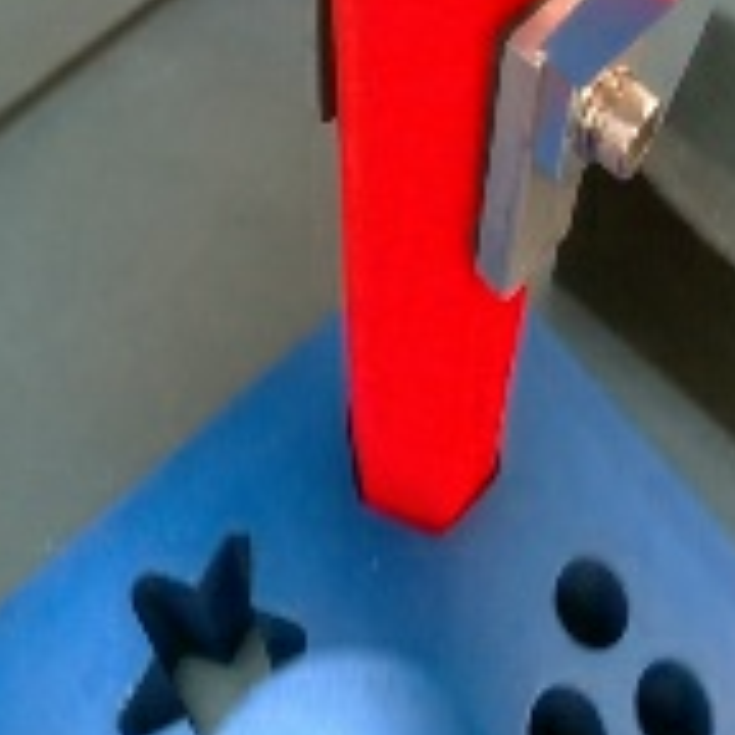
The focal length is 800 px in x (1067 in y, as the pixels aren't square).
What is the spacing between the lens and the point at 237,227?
0.321 m

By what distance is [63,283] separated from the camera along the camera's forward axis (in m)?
0.310

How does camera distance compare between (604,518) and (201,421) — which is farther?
(201,421)

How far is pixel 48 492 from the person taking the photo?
273 millimetres

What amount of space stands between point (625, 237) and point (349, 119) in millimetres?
153

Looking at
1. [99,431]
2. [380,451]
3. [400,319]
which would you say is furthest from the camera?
[99,431]

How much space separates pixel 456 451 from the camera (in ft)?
0.608

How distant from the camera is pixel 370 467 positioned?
0.197m

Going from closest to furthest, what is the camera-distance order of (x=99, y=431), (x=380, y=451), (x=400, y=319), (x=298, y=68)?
(x=400, y=319) → (x=380, y=451) → (x=99, y=431) → (x=298, y=68)

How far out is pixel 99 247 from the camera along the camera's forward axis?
317mm

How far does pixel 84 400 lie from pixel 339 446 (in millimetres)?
115

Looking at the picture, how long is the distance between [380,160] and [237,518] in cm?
9.5

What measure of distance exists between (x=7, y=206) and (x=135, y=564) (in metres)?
0.173

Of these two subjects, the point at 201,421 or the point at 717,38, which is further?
the point at 717,38

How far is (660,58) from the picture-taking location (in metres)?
0.359

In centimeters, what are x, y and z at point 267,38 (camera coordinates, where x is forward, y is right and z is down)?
(37.0, -4.7, -11.6)

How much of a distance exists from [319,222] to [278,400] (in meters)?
0.107

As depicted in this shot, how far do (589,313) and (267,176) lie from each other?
137 mm

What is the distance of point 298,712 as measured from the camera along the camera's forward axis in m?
0.091

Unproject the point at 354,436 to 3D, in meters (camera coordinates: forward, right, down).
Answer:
(0.199, -0.003, 0.013)

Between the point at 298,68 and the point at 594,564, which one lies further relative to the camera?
the point at 298,68

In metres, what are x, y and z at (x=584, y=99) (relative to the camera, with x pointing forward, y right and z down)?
(0.117, 0.032, -0.030)

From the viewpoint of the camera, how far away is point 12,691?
0.195 metres
